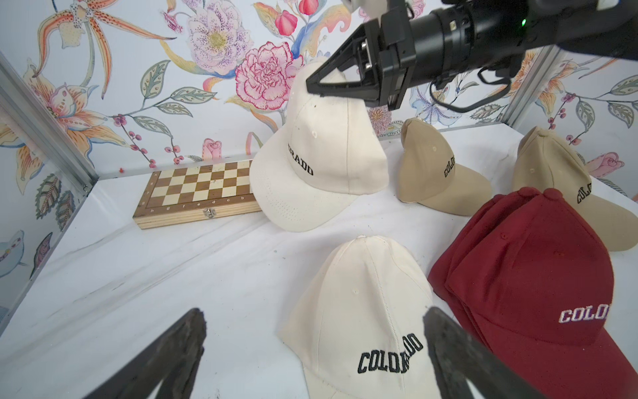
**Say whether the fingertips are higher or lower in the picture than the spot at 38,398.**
higher

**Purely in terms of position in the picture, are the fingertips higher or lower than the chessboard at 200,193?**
lower

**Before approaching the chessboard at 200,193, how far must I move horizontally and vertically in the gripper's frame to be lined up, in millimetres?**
left by 215 and down by 98

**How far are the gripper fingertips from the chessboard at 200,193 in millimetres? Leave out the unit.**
390

